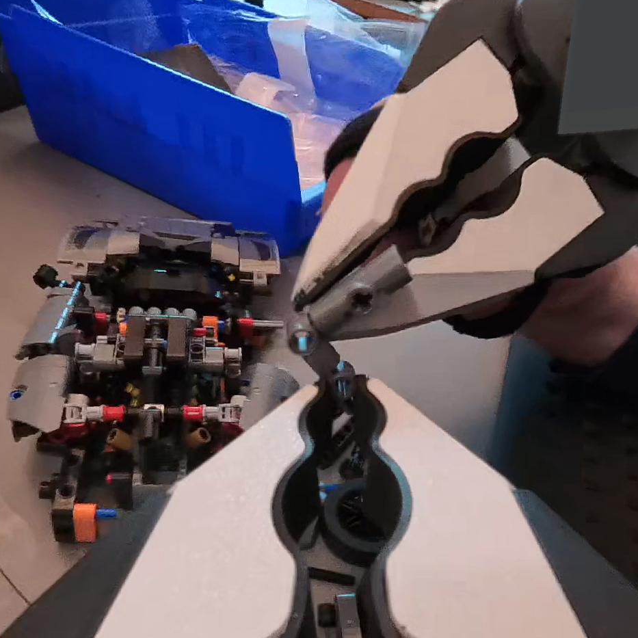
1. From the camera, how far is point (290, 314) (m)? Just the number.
0.39
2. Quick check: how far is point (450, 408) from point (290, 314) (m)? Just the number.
0.13
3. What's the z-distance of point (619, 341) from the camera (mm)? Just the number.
299
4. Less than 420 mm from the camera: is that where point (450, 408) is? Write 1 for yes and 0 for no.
1
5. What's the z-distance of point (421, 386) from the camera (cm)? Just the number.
34
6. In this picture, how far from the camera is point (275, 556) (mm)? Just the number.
76
